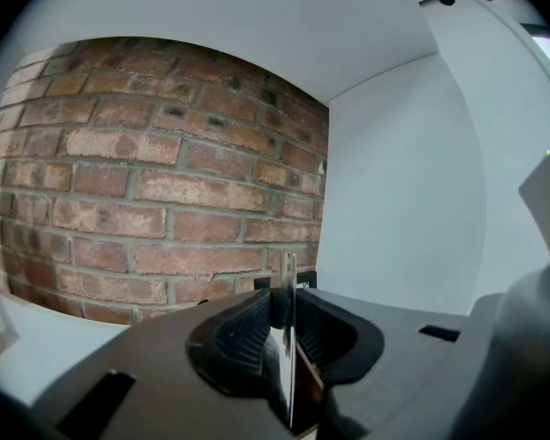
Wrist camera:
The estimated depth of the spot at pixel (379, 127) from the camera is 0.163 meters.
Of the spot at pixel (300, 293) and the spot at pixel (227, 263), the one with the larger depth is the spot at pixel (227, 263).
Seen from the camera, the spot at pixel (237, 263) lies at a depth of 0.265 meters.
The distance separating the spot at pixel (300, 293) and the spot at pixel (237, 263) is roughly 0.199 meters.
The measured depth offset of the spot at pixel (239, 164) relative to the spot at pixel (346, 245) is 0.045 meters.
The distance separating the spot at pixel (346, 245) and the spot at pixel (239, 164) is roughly 0.229 meters.
